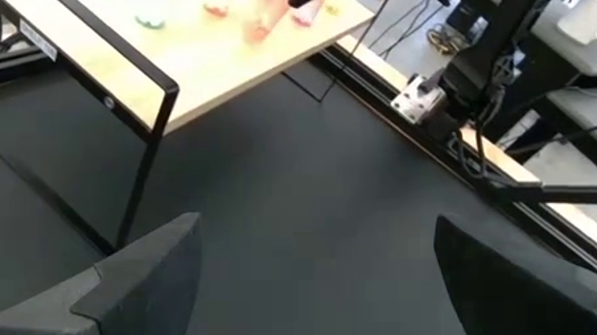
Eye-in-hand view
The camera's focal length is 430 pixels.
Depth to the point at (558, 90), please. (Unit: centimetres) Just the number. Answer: 105.1
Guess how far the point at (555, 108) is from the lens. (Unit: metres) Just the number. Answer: 1.035
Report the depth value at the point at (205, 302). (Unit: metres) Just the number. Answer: 0.355
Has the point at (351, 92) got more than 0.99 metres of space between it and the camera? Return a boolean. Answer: False
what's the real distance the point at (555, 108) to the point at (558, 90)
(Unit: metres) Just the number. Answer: 0.052
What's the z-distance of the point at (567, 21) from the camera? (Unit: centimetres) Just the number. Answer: 107.4
